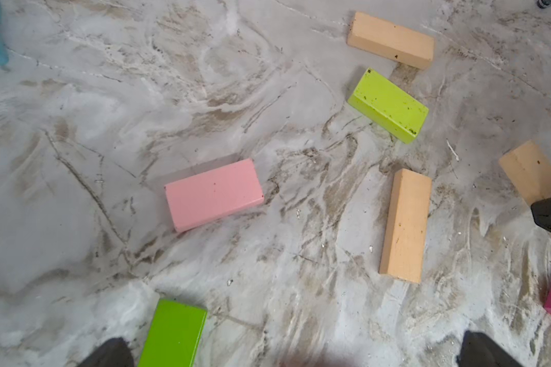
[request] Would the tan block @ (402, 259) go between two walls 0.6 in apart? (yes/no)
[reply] no
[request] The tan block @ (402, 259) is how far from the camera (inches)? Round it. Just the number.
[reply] 10
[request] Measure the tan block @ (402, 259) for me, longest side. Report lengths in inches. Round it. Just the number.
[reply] 3
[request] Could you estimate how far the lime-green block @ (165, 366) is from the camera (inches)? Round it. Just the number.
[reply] 8
